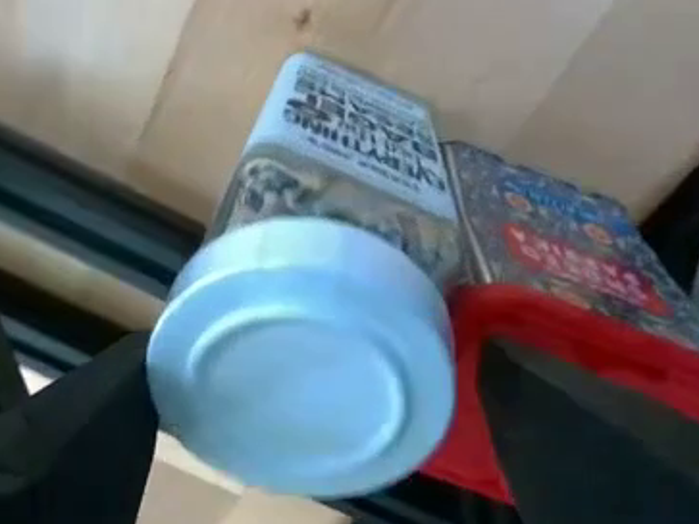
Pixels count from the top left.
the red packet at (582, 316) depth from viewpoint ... 11.8 centimeters
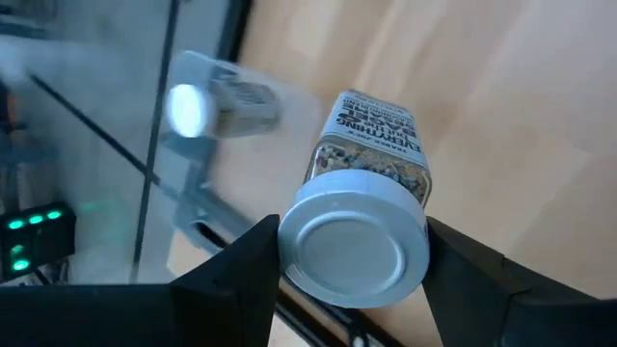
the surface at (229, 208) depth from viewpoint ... 41.5 centimeters
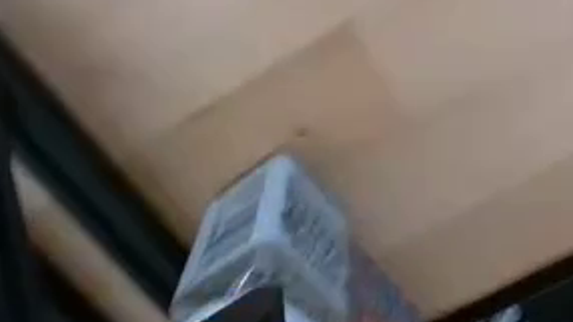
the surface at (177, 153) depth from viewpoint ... 26.1 centimeters
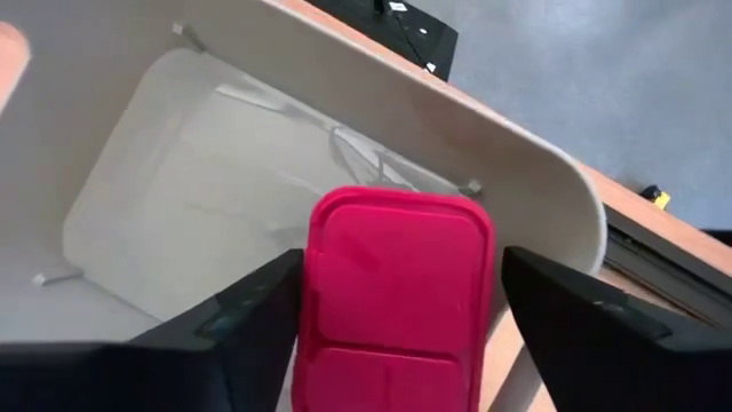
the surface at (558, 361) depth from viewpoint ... 8.1 centimeters
